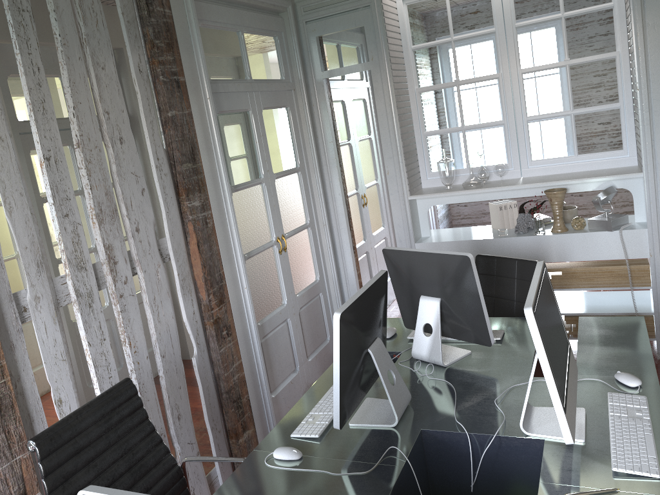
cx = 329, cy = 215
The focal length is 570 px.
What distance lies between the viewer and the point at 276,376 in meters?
3.60

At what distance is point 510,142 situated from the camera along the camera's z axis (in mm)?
4044

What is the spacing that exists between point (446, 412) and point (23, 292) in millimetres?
1603

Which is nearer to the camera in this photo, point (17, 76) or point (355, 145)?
point (17, 76)

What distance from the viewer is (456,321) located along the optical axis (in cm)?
240

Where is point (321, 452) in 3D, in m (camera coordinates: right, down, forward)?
(-0.03, 0.80, 1.92)

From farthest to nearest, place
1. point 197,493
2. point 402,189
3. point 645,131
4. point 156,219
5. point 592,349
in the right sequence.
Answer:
point 156,219, point 402,189, point 645,131, point 197,493, point 592,349

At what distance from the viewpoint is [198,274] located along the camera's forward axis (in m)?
2.95

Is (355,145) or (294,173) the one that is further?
(355,145)

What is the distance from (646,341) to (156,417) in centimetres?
215

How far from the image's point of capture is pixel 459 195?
413 centimetres

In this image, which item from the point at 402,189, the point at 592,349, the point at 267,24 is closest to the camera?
the point at 592,349

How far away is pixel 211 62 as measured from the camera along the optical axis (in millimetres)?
3261

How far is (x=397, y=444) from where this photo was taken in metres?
1.89

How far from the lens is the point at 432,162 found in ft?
14.2

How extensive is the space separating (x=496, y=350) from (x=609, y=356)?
0.44 meters

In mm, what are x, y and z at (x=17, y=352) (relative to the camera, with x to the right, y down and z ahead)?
(-1115, 490, 2039)

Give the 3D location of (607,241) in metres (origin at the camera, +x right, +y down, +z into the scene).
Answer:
(1.76, 0.16, 3.62)

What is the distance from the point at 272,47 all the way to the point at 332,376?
7.79 ft

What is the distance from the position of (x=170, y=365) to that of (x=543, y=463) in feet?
5.75

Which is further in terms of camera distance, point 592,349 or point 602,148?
point 602,148

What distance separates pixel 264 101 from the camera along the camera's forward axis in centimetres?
372

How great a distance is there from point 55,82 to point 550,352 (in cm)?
483
